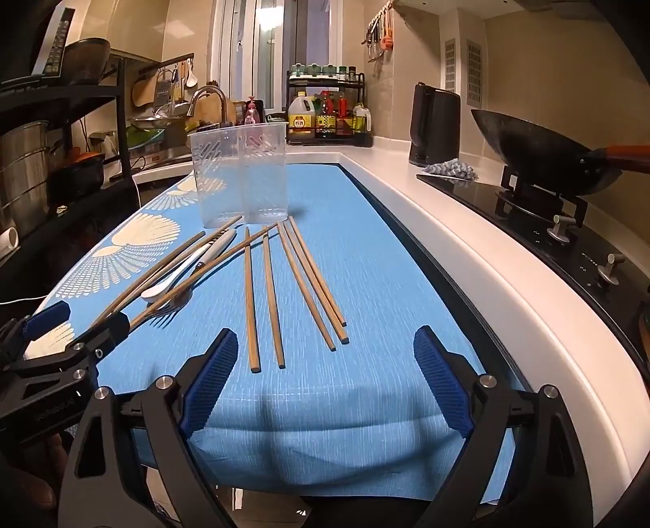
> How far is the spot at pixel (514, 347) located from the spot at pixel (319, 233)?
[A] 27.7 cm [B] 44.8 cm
[A]
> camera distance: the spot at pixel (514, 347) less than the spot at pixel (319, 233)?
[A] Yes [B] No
[A]
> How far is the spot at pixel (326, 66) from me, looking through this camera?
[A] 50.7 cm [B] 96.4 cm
[B]
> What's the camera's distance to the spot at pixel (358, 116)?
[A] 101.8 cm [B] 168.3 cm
[A]
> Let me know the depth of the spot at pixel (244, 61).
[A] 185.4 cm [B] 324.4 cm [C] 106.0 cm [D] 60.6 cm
[C]
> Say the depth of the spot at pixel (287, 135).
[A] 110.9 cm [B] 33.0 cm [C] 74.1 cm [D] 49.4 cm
[A]
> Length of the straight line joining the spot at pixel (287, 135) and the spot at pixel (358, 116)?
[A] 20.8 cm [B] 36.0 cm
[B]
